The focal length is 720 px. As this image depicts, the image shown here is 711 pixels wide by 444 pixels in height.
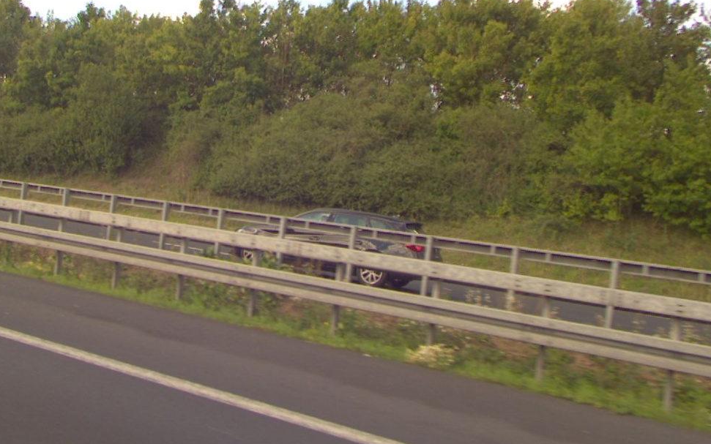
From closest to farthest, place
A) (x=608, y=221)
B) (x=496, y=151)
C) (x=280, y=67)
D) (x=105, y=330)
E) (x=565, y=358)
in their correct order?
(x=105, y=330) < (x=565, y=358) < (x=608, y=221) < (x=496, y=151) < (x=280, y=67)

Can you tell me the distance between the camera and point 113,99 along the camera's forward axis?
38.5 meters

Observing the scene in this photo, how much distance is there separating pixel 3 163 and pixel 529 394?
1572 inches

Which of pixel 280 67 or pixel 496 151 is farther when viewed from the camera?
pixel 280 67

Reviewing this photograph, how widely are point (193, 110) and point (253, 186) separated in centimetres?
1064

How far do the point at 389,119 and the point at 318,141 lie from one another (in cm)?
342

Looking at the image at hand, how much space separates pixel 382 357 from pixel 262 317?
6.69 feet

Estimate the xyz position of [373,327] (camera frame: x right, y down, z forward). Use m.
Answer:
(0.23, 1.53, 11.16)

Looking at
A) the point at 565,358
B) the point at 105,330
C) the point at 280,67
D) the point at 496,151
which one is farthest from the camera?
the point at 280,67

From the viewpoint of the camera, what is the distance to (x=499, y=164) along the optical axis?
107ft

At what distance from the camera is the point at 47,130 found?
3993cm

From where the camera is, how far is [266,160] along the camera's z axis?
1336 inches

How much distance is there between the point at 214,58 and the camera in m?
39.2

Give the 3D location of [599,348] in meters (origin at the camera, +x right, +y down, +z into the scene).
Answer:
(2.62, 1.34, 8.51)

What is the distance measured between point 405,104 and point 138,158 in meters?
15.0

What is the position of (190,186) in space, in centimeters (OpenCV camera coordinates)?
(-851, -178, 3633)

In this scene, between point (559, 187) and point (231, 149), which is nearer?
point (559, 187)

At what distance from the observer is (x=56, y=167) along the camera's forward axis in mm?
39612

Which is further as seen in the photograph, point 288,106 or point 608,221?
point 288,106

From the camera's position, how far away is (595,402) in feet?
26.3

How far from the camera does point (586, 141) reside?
29780 millimetres

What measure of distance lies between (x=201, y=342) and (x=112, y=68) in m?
34.7

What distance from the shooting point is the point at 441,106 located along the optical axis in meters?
40.1
